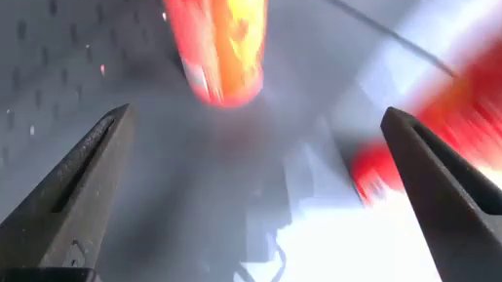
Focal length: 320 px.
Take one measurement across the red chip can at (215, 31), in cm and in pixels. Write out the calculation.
Physical size ≈ 6.4 cm
Edge pixels: (173, 31), (264, 31)
Size in pixels = 264 − 173 = 91 px
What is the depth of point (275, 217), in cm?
24.1
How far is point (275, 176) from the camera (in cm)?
25.3
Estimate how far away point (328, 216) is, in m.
0.24
